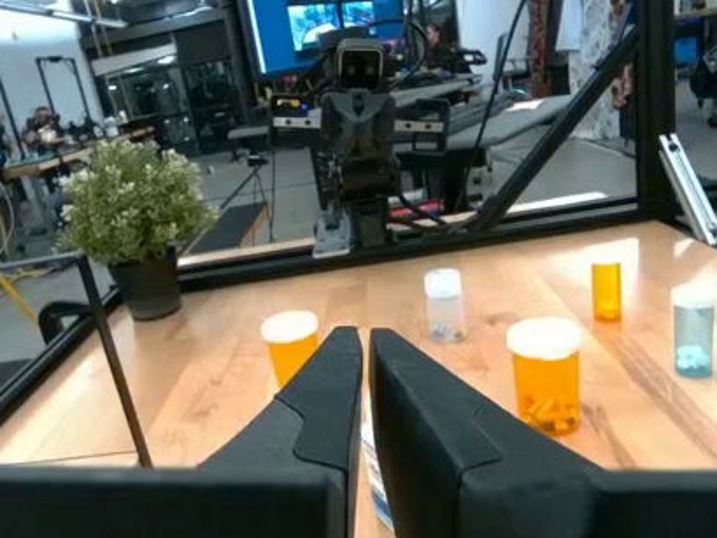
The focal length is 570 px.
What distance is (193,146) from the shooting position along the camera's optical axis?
184.84 inches

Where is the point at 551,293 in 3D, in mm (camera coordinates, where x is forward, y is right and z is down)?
(592, 193, 25)

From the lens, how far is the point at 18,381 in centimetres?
54.1

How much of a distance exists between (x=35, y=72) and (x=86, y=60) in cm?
45.3

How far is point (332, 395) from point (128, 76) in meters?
5.063

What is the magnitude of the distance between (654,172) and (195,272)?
2.016ft

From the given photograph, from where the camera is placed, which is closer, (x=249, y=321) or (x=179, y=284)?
(x=249, y=321)

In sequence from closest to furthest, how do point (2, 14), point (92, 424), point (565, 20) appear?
point (92, 424) → point (2, 14) → point (565, 20)

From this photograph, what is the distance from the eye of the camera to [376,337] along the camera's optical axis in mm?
106

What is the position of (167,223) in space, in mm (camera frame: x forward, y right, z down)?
(626, -217, -52)

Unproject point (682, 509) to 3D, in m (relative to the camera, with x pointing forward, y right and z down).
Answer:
(0.037, 0.020, 0.015)

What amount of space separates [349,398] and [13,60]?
17.700 ft

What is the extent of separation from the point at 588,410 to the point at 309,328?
0.207m

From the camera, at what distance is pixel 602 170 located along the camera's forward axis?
12.040 feet

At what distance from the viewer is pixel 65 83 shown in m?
4.449

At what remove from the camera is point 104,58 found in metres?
4.440

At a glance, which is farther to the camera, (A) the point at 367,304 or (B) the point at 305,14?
(B) the point at 305,14

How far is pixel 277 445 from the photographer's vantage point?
6.3 centimetres

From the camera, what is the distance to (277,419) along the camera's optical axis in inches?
2.73

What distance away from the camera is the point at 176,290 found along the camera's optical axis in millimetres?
703

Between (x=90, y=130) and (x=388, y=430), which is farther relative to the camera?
(x=90, y=130)

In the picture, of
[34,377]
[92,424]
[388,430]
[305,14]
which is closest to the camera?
[388,430]

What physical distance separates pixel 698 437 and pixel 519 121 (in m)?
1.067
